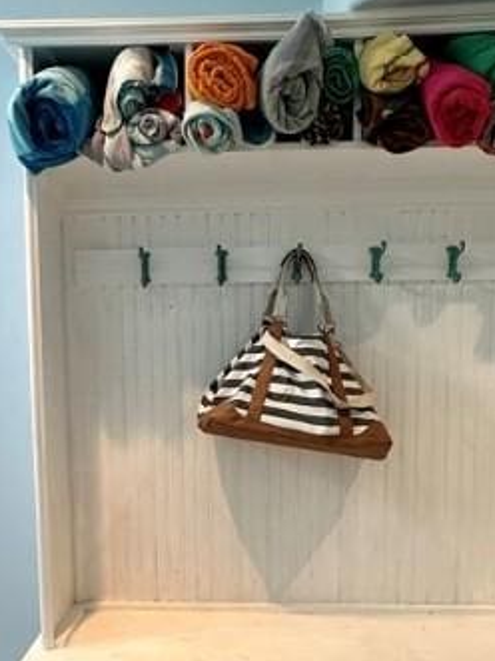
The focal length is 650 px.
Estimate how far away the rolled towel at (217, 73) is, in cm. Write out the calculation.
Edges: (184, 77), (258, 77)
Real size ≈ 14.0 cm
Size in the image = 258 − 184 = 74 px
Depth = focal length × real size ÷ size in the image = 650 × 14.0 ÷ 74 = 123.0 cm
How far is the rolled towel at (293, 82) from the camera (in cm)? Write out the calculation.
Edges: (306, 12), (295, 138)
Real size ≈ 22.9 cm
Size in the image = √((306 − 295)² + (138 − 12)²) = 126 px
Depth = focal length × real size ÷ size in the image = 650 × 22.9 ÷ 126 = 118.1 cm
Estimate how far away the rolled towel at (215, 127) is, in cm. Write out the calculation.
Edges: (180, 128), (242, 128)
Real size ≈ 11.7 cm
Size in the image = 242 − 180 = 62 px
Depth = focal length × real size ÷ size in the image = 650 × 11.7 ÷ 62 = 122.7 cm
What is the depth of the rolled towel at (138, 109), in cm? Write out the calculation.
Edges: (132, 46), (132, 169)
Real size ≈ 24.0 cm
Size in the image = 169 − 46 = 123 px
Depth = focal length × real size ÷ size in the image = 650 × 24.0 ÷ 123 = 126.8 cm
